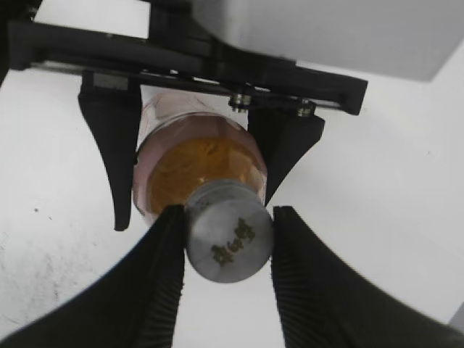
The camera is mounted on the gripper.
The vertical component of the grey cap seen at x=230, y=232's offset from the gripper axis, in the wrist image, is 0.01 m up.
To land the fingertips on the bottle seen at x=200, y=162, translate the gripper 0.01 m to the left, 0.02 m up and 0.02 m forward.
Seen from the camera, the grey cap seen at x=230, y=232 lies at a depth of 0.11 m.
